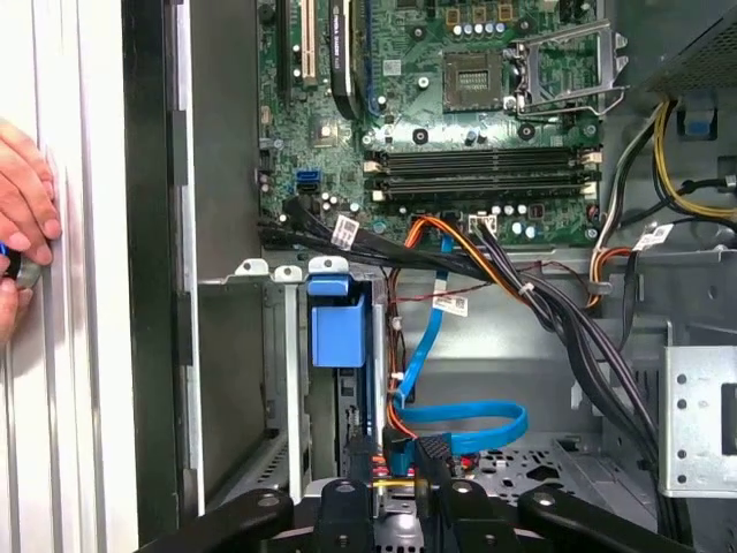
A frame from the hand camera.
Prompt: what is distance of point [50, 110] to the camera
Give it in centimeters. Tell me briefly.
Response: About 38.2 centimeters.

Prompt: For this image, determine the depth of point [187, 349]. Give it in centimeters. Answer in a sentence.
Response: I'd estimate 19.4 centimeters.

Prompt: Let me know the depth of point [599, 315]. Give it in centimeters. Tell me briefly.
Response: Depth: 29.7 centimeters.

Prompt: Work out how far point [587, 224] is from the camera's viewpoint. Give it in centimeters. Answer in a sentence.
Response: The depth is 32.1 centimeters.

